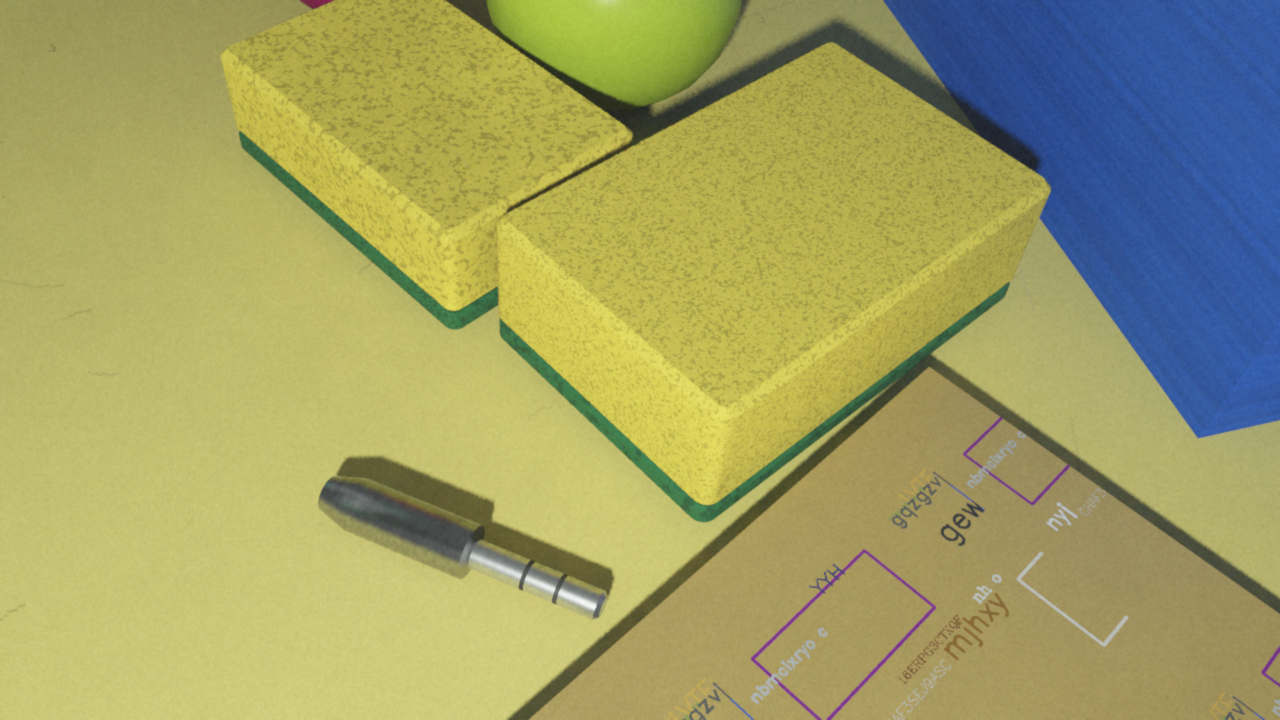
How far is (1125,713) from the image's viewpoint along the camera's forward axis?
0.765ft

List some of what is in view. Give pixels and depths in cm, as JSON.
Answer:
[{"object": "plug", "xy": [446, 542], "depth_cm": 24.5}]

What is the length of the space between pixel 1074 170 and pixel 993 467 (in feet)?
0.317

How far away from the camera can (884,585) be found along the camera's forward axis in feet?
0.814

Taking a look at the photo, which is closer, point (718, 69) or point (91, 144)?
point (91, 144)

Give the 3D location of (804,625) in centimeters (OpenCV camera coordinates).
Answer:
(3.3, 5.3, 24.1)

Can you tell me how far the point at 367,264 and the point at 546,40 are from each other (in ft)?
0.249

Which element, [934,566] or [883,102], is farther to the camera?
[883,102]

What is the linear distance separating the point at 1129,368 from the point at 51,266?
272mm

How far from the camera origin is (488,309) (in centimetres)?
30.0

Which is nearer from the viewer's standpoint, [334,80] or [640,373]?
[640,373]

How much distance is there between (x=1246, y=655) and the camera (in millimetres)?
243

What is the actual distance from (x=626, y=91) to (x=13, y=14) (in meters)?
0.194

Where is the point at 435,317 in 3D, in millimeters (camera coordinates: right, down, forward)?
(-51, -11, 298)

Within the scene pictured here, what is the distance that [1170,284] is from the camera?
0.291 metres

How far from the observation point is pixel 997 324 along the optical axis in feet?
1.021

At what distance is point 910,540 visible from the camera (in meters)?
0.256

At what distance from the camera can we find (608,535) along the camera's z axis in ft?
0.859
